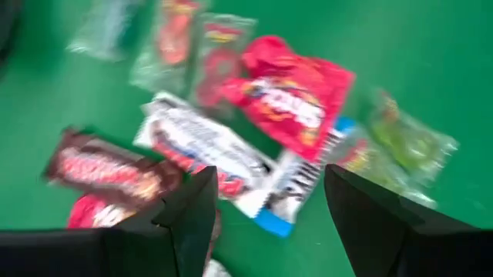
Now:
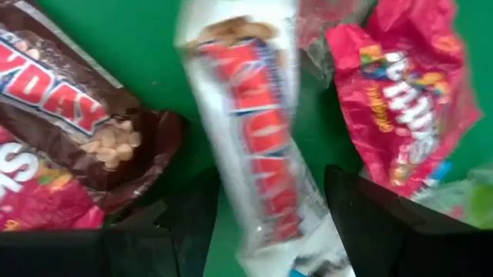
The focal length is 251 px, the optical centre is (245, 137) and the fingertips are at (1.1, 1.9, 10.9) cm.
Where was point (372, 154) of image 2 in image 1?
[283, 135]
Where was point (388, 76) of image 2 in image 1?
[264, 92]
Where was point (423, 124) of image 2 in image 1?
[299, 105]
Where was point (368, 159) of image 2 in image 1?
[283, 139]
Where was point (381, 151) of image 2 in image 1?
[287, 131]
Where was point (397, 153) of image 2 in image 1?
[297, 128]
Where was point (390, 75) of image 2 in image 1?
[264, 91]
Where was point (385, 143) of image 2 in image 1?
[285, 126]
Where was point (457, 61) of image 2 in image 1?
[292, 67]
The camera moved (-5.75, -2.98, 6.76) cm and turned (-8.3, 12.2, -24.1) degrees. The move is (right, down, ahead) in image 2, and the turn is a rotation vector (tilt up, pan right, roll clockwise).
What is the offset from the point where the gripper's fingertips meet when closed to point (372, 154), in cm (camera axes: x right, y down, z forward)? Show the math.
Same point in image 1: (283, 135)
Lens distortion: small
Without the rotation = (283, 135) rotated by (8.3, -12.2, 24.1) degrees = (236, 104)
Parallax in x = 236 - 372 = -136 px
Pixels from centre = 236 - 245 = -9 px
Depth = (focal length · move right - pixels from centre · move ahead) / parallax = (251 · (-5.75) - (-9) · 6.76) / (-136) = (-1443.25 - (-60.84)) / (-136) = -1382.41 / (-136) = 10.2 cm
Right of the camera = (x - centre x) · depth / focal length = (372 - 245) · 10.2 / 251 = 5.2 cm
Down from the camera = (y - centre y) · depth / focal length = (154 - 137) · 10.2 / 251 = 0.7 cm
Offset = (right, down, depth) - fingertips = (5.2, 0.7, 10.2) - (1.1, 1.9, 10.9) = (4.1, -1.2, -0.7) cm
Between the fingers? maybe
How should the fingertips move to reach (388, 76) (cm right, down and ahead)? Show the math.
Same point in image 1: (264, 92)
Lens distortion: small
Without the rotation = (264, 92) rotated by (8.3, -12.2, 24.1) degrees = (237, 55)
Parallax in x = 237 - 388 = -151 px
Pixels from centre = 237 - 245 = -8 px
Depth = (focal length · move right - pixels from centre · move ahead) / parallax = (251 · (-5.75) - (-8) · 6.76) / (-151) = (-1443.25 - (-54.08)) / (-151) = -1389.17 / (-151) = 9.2 cm
Right of the camera = (x - centre x) · depth / focal length = (388 - 245) · 9.2 / 251 = 5.2 cm
Down from the camera = (y - centre y) · depth / focal length = (76 - 137) · 9.2 / 251 = -2.2 cm
Offset = (right, down, depth) - fingertips = (5.2, -2.2, 9.2) - (1.1, 1.9, 10.9) = (4.1, -4.1, -1.7) cm
Between the fingers? no
